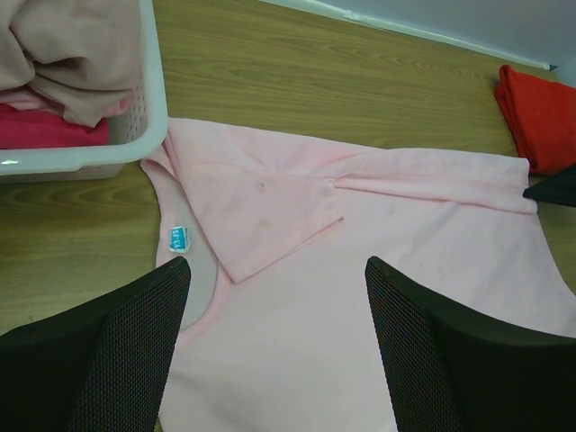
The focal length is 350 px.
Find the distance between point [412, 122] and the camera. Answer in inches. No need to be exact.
21 in
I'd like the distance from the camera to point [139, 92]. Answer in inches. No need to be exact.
11 in
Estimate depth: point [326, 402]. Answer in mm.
338 mm
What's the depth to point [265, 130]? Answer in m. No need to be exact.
0.43 m
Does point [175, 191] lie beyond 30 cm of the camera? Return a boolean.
True
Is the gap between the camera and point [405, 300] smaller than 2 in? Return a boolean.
False
